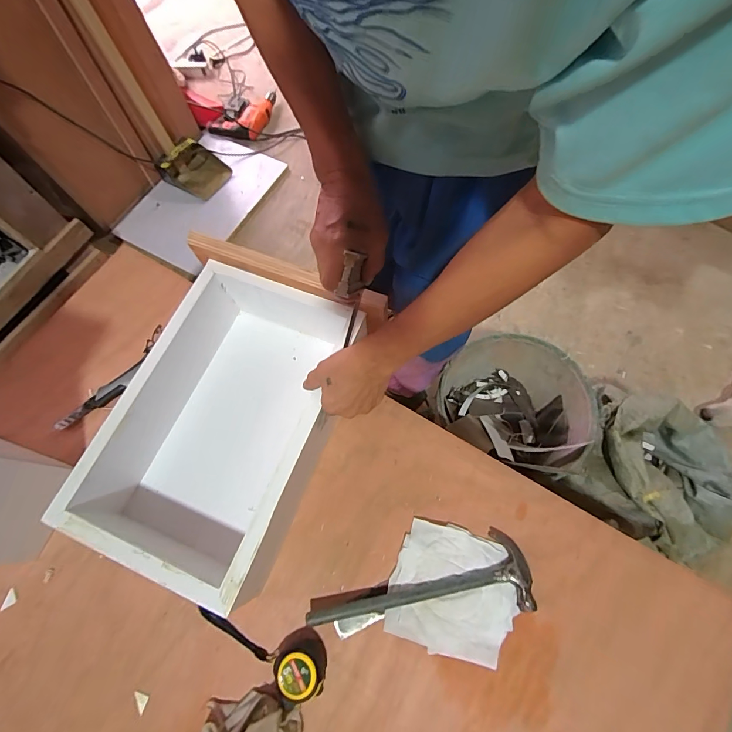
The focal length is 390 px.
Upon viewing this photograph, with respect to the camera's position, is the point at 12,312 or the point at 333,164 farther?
the point at 12,312

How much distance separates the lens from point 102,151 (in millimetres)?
1284

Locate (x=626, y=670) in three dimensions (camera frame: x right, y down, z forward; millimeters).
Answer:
(329, 385, 496)

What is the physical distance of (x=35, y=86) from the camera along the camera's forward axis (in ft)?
3.532

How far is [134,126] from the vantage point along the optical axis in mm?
1255

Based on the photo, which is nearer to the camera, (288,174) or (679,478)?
(679,478)

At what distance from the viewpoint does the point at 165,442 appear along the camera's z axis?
0.631 meters

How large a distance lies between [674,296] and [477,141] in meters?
1.229

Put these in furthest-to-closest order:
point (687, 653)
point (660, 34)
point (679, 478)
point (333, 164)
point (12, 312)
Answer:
point (12, 312), point (679, 478), point (687, 653), point (333, 164), point (660, 34)

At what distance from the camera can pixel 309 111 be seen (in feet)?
1.211

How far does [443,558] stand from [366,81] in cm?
56.5

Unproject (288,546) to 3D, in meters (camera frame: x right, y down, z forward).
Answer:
(-0.116, 0.269, 0.584)

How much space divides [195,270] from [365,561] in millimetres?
1133

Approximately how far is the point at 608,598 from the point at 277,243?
1248 mm

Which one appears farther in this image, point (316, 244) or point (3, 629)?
point (3, 629)

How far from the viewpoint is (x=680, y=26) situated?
0.457ft

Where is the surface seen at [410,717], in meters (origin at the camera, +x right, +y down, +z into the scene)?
(0.056, 0.445, 0.498)

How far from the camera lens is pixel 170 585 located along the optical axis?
0.448 metres

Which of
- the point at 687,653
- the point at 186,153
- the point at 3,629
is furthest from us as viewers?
the point at 186,153

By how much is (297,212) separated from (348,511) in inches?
44.74

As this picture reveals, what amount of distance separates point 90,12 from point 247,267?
3.282 ft

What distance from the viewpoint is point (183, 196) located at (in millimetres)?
1406

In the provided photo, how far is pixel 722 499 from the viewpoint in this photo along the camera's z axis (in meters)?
0.773
